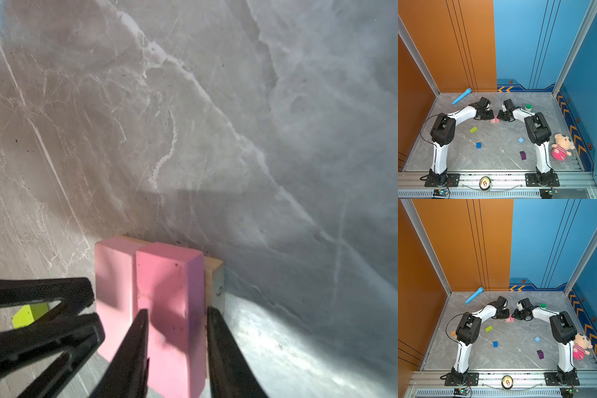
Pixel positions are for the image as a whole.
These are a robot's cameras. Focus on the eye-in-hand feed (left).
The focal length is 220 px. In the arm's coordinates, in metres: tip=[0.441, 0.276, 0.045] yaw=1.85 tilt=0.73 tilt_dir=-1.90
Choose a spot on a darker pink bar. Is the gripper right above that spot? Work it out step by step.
Darker pink bar: at (166, 275)
Going straight down, the gripper lands at: (175, 320)
Error right in the picture: about -0.003 m
Error up in the picture: about 0.019 m
Picture right, in the arm's axes = (cos(yaw), sin(yaw)) = (cos(1.85), sin(1.85)) = (-0.276, 0.961)
Picture up, in the arm's axes = (-sin(yaw), cos(yaw)) = (-0.961, -0.276)
Move = error right * picture right + error up * picture up = -0.003 * (-0.276, 0.961) + 0.019 * (-0.961, -0.276) = (-0.017, -0.008) m
Goal = tip + move = (0.441, 0.276) + (-0.017, -0.008) = (0.424, 0.268) m
Length of the move = sqrt((-0.017)^2 + (-0.008)^2) = 0.019 m
Lined up (within 0.02 m)? 0.019 < 0.02, so yes
